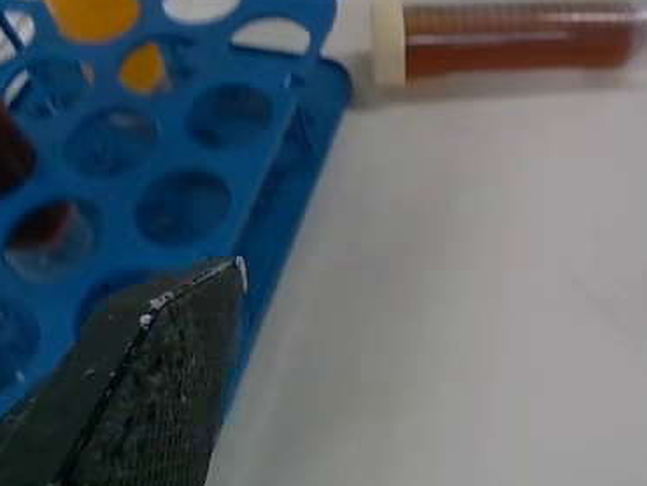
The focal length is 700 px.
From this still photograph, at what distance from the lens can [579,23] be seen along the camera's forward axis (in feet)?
0.856

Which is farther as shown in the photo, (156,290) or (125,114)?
(125,114)

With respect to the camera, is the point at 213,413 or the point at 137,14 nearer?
the point at 213,413

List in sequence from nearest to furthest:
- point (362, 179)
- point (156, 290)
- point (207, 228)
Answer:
point (156, 290) < point (207, 228) < point (362, 179)

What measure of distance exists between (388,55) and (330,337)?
0.112m

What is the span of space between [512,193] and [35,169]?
158 mm

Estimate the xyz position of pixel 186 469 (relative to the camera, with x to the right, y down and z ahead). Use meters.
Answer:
(-0.015, 0.025, 0.081)

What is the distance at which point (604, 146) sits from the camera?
0.256 metres

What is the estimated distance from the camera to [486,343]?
0.712 ft

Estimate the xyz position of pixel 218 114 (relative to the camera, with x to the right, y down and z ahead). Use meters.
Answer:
(-0.034, -0.042, 0.234)

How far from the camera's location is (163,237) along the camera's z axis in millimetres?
206

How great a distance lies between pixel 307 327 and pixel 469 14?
0.450 ft

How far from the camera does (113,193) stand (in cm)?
21.2

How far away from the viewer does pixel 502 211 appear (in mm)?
245

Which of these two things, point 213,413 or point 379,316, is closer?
point 213,413

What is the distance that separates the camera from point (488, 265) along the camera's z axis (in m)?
0.233

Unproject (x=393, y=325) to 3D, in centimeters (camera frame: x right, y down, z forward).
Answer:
(2.3, 2.7, 22.5)

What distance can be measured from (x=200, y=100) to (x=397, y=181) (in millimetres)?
76

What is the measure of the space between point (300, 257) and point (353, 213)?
0.025 meters

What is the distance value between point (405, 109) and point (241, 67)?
75 millimetres

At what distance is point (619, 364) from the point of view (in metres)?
0.207

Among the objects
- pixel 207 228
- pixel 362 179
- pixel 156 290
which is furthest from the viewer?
pixel 362 179

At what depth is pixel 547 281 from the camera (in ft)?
0.743
